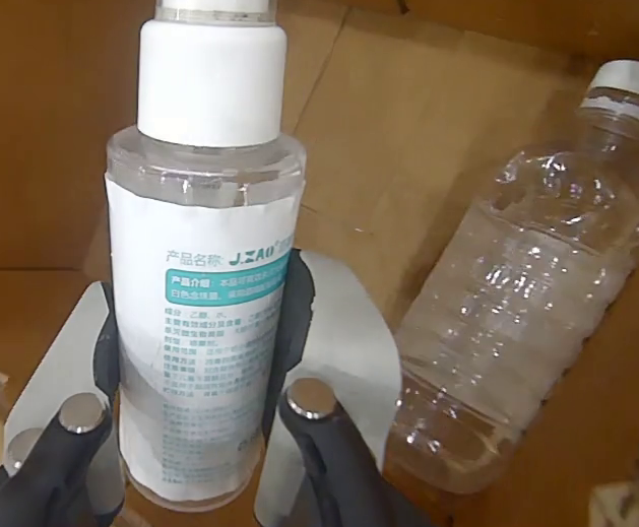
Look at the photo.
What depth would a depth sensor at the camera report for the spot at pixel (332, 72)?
The spot at pixel (332, 72) lies at roughly 284 mm from the camera.

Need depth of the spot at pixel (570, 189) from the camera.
The camera is separated from the spot at pixel (570, 189) by 203 mm.

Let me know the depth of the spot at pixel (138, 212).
The spot at pixel (138, 212) is at a depth of 88 mm.

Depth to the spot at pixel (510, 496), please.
The spot at pixel (510, 496) is at a depth of 187 mm.

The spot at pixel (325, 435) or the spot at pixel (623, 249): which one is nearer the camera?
In this photo, of the spot at pixel (325, 435) and the spot at pixel (623, 249), the one closer to the camera is the spot at pixel (325, 435).

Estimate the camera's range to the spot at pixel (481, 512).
The spot at pixel (481, 512) sits 201 mm from the camera.

